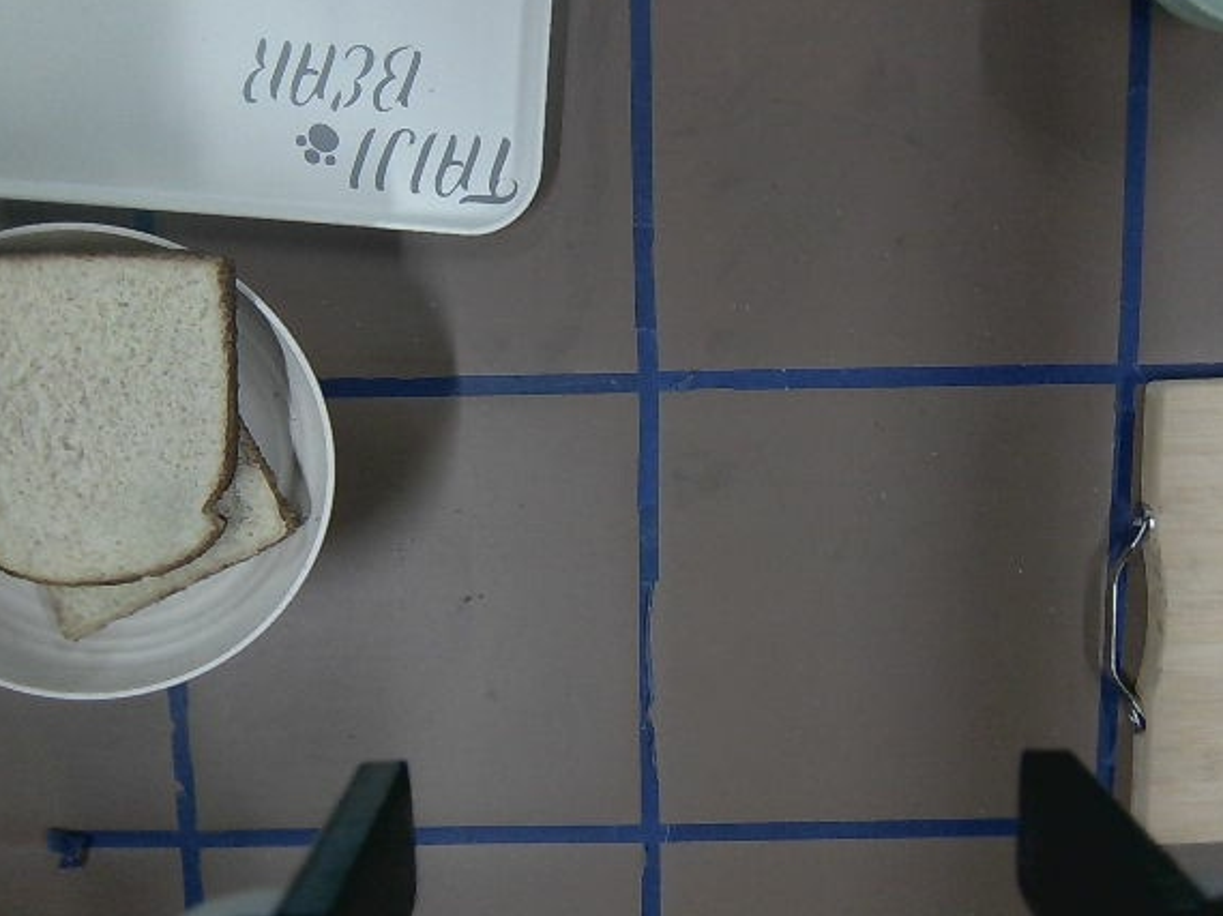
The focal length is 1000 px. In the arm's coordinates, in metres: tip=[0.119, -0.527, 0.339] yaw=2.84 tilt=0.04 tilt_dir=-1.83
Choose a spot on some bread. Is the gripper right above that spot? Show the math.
Bread: at (89, 365)
Spot straight below the gripper: (663, 488)
Error right in the image ~ -0.230 m
Error up in the image ~ 0.069 m
Image right, in the arm's axes = (cos(yaw), sin(yaw)) = (cos(2.84), sin(2.84)) = (-0.955, 0.297)
Image up, in the arm's axes = (-sin(yaw), cos(yaw)) = (-0.297, -0.955)
Move = error right * image right + error up * image up = -0.230 * (-0.955, 0.297) + 0.069 * (-0.297, -0.955) = (0.199, -0.134) m
Goal = tip + move = (0.119, -0.527) + (0.199, -0.134) = (0.318, -0.661) m
Distance to move = sqrt(0.199**2 + (-0.134)**2) = 0.240 m
Lined up (within 0.02 m)? 0.240 >= 0.02, so no
